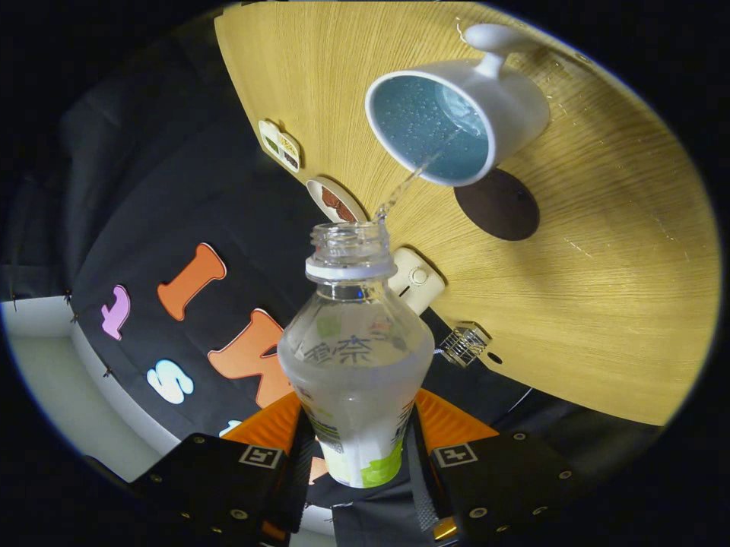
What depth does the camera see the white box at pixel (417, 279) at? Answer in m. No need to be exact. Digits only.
0.41

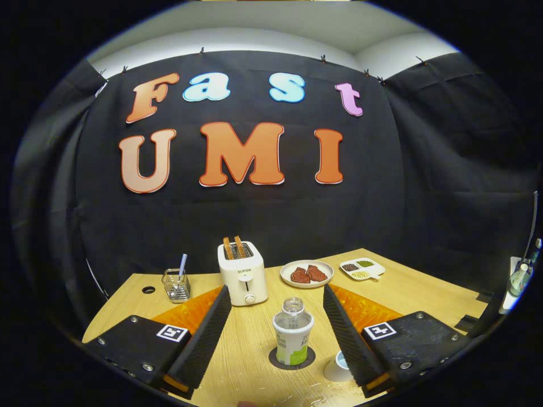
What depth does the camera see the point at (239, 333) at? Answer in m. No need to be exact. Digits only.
0.31

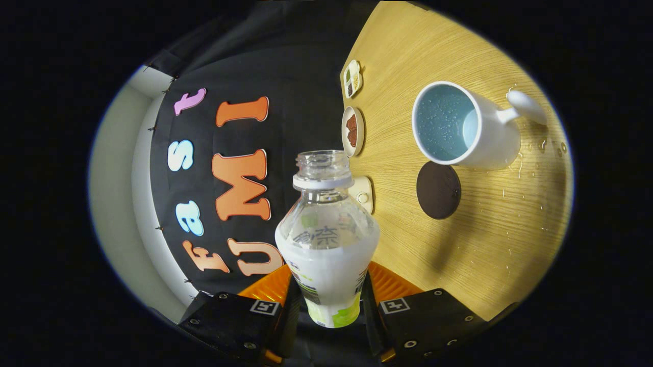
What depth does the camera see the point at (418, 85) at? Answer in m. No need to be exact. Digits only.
0.19

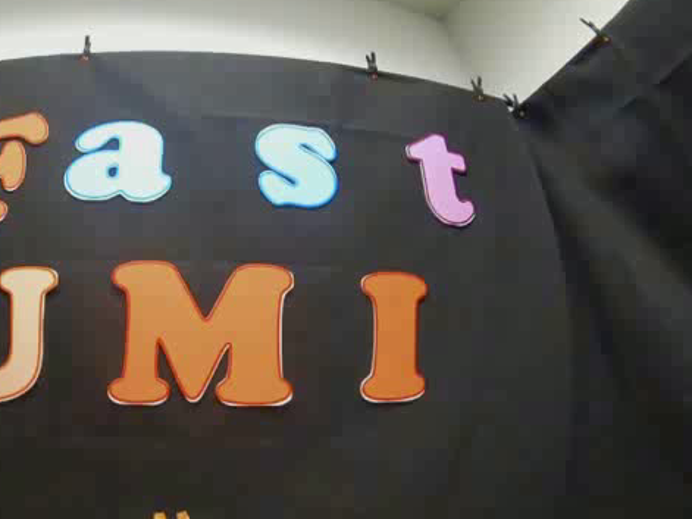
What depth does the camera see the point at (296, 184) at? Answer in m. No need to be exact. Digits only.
0.97

